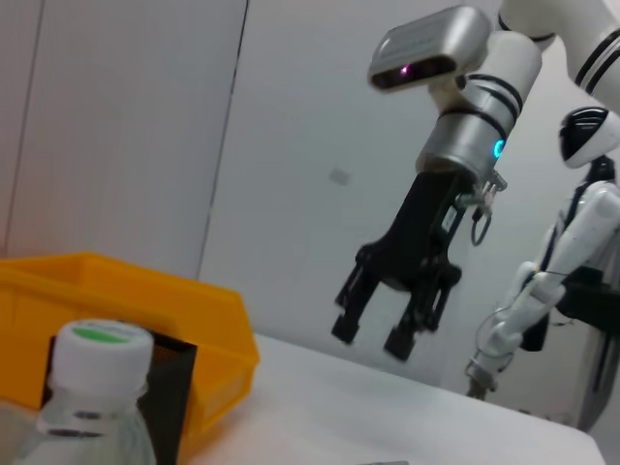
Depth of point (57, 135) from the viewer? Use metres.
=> 0.595 meters
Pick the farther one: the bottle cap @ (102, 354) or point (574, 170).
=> point (574, 170)
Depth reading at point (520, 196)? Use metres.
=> 2.546 meters
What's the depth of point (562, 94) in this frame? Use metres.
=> 2.431 meters
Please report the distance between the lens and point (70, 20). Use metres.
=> 0.579 meters
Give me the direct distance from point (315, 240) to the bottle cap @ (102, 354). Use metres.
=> 0.717 meters
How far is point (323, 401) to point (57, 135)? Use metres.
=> 0.406 meters
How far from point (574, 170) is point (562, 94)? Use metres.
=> 0.318 meters
